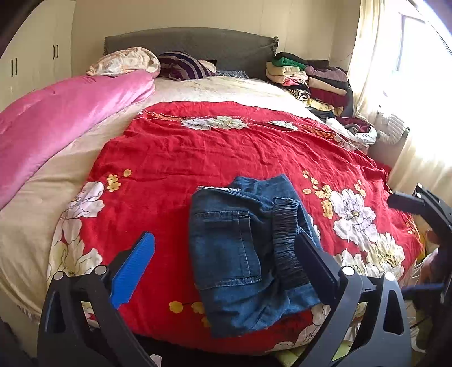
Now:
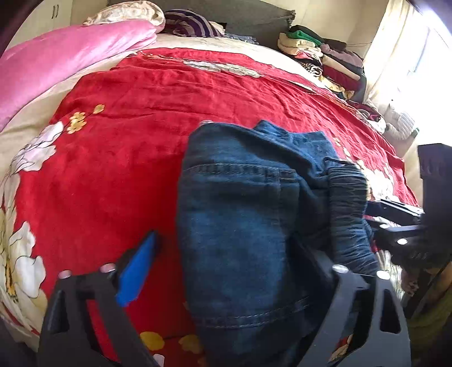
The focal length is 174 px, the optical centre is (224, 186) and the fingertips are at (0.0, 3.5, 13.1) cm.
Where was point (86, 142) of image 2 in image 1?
[126, 200]
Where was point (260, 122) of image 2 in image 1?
[236, 178]
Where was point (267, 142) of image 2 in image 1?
[235, 196]
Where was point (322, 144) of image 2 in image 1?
[281, 185]
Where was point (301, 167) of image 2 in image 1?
[255, 207]
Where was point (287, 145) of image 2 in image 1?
[247, 195]
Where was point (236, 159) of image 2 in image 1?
[216, 209]
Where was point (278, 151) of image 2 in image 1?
[241, 200]
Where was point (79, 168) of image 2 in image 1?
[126, 216]
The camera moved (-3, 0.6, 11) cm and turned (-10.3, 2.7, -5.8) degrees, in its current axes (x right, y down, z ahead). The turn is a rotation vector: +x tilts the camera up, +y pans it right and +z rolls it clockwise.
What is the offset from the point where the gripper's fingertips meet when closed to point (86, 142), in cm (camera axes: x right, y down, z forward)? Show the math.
In image 1: (126, 200)
Lens distortion: too large to triangulate
Depth ~ 13.4 cm
Right of the camera ~ -14.3 cm
Down from the camera ~ -4.5 cm
From the fingertips = (right, down, depth) - fingertips = (-14.3, -4.5, 13.4) - (0.0, 3.5, 13.1) = (-14.3, -8.0, 0.3) cm
Between the fingers? no
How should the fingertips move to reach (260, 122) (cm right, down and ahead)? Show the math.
In image 1: (236, 178)
Lens distortion: too large to triangulate
Depth ~ 18.1 cm
Right of the camera ~ 4.0 cm
Down from the camera ~ -7.0 cm
From the fingertips = (right, down, depth) - fingertips = (4.0, -7.0, 18.1) - (0.0, 3.5, 13.1) = (4.0, -10.5, 5.0) cm
Between the fingers? no
